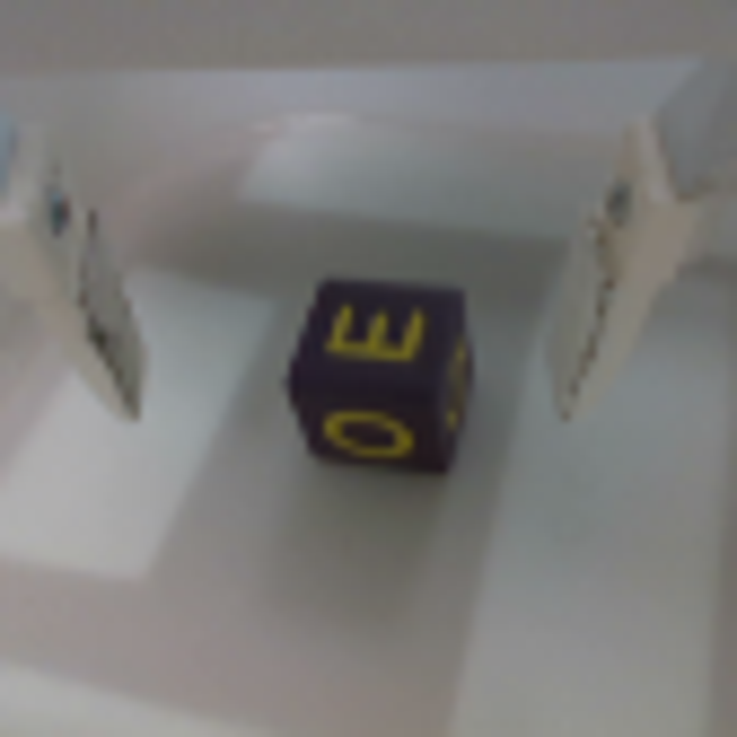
Find a purple block and give the pixel. If it isn't there, say "missing".
(372, 381)
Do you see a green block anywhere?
no
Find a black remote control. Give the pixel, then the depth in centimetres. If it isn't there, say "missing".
missing
